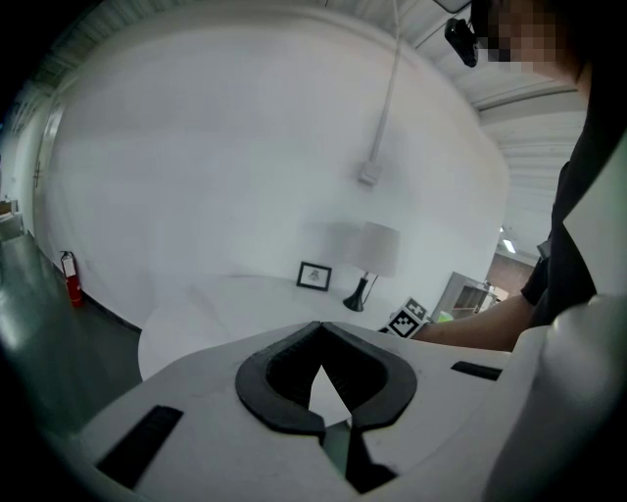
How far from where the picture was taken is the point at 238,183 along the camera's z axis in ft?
1.800

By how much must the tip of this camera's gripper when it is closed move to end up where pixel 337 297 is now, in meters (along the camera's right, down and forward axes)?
(0.094, 0.170, 0.564)

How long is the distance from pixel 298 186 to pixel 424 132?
822mm

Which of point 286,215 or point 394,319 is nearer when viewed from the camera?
point 394,319

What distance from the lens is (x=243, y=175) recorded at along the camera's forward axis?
54.3 centimetres

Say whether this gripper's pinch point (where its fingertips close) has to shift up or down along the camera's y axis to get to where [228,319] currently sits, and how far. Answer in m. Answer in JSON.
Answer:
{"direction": "down", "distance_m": 0.140}

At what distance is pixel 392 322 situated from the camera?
0.308 m

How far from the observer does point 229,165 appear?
1.705 feet

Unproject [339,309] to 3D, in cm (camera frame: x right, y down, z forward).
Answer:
(9.8, 24.4, 58.3)

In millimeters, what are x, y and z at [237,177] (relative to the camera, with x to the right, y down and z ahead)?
(-325, -301, 541)

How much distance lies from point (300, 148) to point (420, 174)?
66.4cm

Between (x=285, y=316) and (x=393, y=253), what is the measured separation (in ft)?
1.427

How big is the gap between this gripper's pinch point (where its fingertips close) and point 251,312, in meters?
0.395

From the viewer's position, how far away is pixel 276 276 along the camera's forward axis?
2.232ft

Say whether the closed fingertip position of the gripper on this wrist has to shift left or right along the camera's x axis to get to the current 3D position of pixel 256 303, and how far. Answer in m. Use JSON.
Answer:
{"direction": "left", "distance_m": 0.208}

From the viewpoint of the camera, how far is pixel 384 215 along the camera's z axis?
2.300 feet

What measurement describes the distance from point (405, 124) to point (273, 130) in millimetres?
687

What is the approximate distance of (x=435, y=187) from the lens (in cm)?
71.5

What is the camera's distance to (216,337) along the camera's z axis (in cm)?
28.6

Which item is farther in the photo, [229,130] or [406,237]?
[406,237]

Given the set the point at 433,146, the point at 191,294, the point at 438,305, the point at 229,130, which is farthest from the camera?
the point at 438,305

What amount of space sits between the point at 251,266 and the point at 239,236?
0.470 feet

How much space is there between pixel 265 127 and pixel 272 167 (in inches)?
7.16

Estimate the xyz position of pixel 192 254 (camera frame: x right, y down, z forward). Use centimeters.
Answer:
(-57.7, 2.0, 57.9)

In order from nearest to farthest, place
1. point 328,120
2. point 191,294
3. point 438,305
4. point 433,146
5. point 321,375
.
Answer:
1. point 321,375
2. point 191,294
3. point 328,120
4. point 433,146
5. point 438,305

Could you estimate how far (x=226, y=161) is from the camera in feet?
1.681

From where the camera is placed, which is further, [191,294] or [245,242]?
[245,242]
